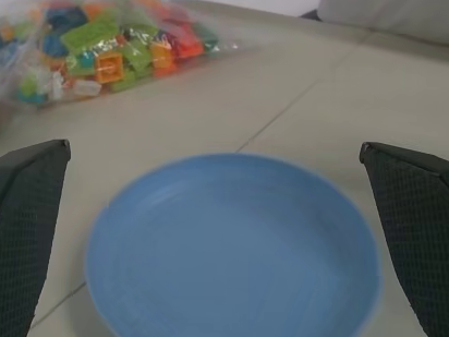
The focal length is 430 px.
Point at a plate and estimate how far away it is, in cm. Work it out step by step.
Location: (233, 266)
Endpoints: (85, 267), (378, 267)
Span in pixels = 378 - 85 = 293 px
Physical span ~ 18.8 cm
Depth = focal length * physical span / span in pixels = 430 * 18.8 / 293 = 27.6 cm
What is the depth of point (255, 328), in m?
0.259
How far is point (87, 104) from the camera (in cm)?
55.9
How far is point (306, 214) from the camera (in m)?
0.333
